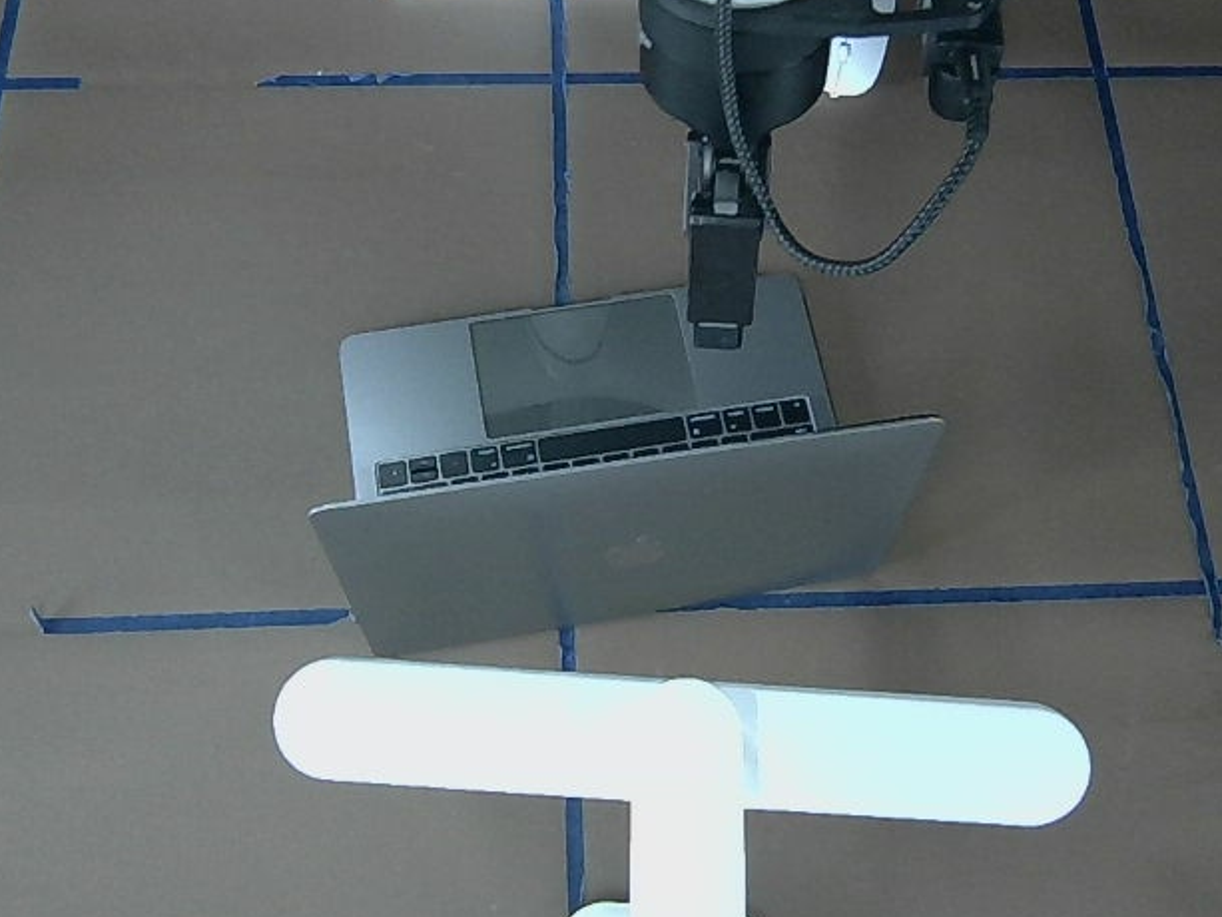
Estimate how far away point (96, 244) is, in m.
0.924
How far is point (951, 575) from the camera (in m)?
0.854
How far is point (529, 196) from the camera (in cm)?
95.8
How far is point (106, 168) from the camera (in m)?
0.955
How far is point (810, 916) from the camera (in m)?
0.769
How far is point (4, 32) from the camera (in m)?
0.995
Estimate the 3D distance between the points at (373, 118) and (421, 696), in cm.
61.0
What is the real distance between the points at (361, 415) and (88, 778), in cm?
26.5
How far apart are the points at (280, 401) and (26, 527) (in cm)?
16.9
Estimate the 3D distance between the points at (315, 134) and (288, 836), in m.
0.481
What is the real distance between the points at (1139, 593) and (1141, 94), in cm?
39.2
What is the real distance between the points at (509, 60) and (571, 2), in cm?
6.8
